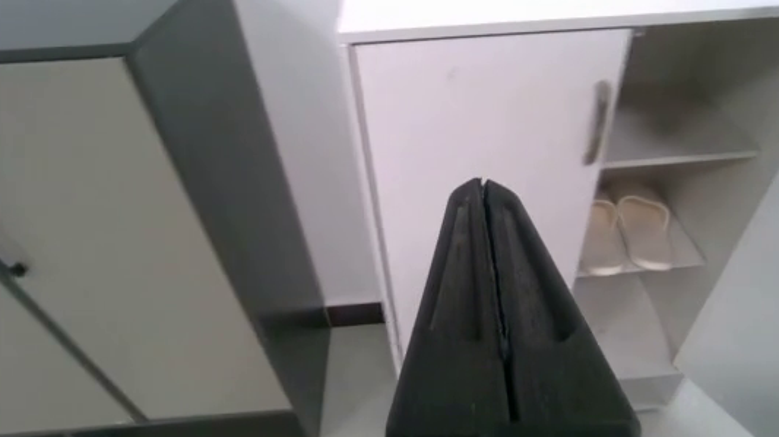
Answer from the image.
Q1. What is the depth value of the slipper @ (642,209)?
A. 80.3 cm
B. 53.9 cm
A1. A

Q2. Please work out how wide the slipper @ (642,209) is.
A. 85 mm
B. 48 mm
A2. A

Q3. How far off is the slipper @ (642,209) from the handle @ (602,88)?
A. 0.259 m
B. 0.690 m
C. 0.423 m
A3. C

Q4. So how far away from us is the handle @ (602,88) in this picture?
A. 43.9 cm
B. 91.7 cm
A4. A

